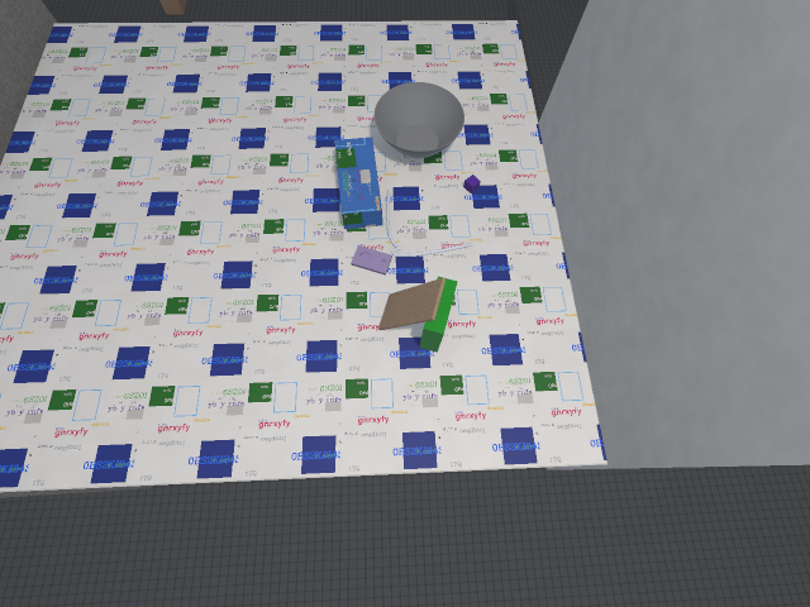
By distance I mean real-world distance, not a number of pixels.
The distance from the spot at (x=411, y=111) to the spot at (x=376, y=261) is 0.338 m.
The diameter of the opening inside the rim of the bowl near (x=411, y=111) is 0.167 m.
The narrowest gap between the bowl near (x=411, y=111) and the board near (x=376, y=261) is 0.191 m.
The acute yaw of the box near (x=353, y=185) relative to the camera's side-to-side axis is 82 deg.
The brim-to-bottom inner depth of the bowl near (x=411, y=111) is 0.067 m.
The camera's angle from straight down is 22 deg.
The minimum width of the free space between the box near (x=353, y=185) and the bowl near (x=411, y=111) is 0.017 m.
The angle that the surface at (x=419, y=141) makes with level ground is 0 deg.
